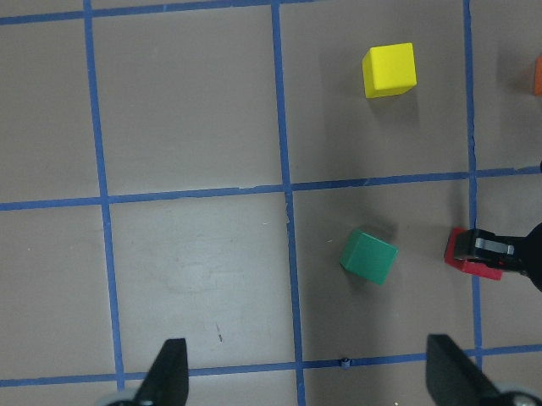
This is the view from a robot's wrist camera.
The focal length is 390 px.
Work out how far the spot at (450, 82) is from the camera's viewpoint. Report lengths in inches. The spot at (450, 82) sits about 19.8 inches away.
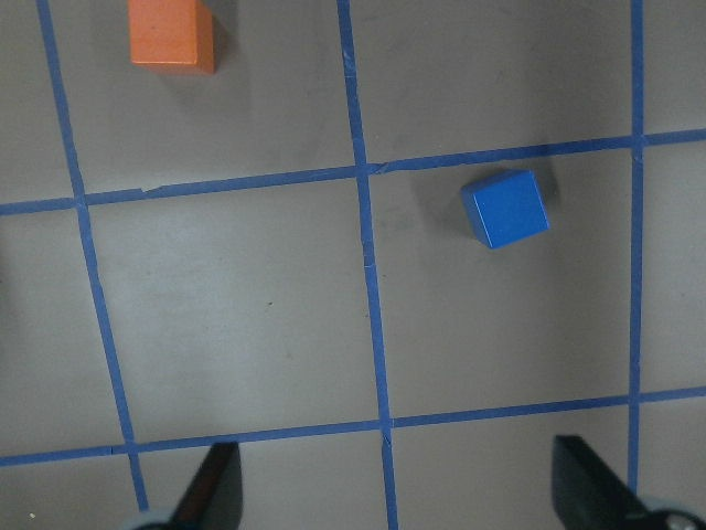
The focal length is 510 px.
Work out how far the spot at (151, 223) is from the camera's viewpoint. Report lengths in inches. The spot at (151, 223) sits about 17.7 inches away.
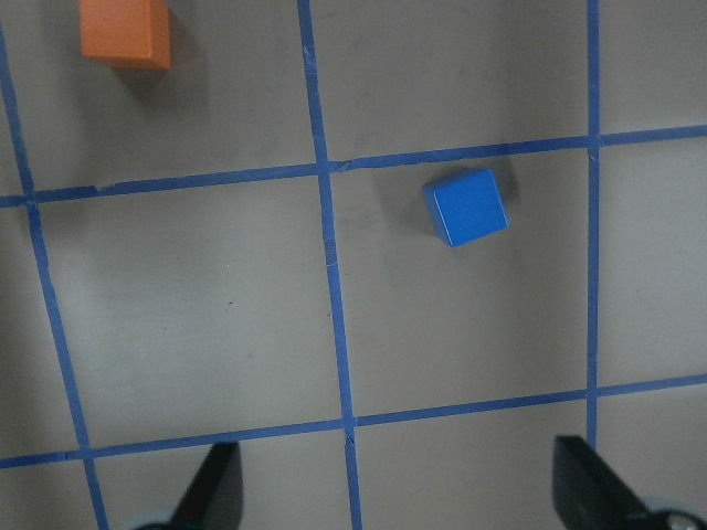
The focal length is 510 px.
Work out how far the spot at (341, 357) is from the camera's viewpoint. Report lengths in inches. The spot at (341, 357) sits about 18.6 inches away.
